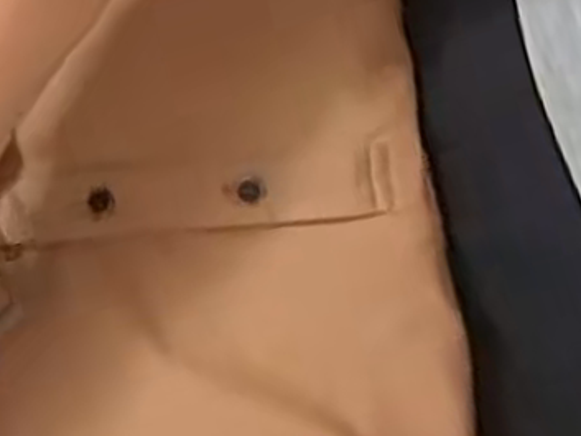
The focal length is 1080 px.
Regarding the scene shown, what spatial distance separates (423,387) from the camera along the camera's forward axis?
15.67 inches

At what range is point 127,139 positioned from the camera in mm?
402

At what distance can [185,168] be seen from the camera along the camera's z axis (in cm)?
40.2

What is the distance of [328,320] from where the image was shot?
1.313ft

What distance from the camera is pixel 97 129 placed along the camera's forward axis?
1.316ft

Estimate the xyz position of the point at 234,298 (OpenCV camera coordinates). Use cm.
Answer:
(-2.1, 2.9, 39.8)

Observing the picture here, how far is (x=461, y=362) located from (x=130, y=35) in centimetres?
16.8

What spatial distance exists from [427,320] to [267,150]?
0.08m

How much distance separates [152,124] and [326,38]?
0.07 meters

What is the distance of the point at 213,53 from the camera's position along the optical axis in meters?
0.41

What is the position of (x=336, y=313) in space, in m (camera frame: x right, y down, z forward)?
(0.015, 0.034, 0.400)

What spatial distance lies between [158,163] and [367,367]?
0.10m

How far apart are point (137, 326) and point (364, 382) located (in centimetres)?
8.2

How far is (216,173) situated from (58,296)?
0.07 m

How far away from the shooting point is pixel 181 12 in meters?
0.41

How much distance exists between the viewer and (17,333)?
389 mm

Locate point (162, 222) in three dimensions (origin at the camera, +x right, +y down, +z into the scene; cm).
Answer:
(-4.7, 0.2, 40.0)

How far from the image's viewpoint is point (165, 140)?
15.90 inches
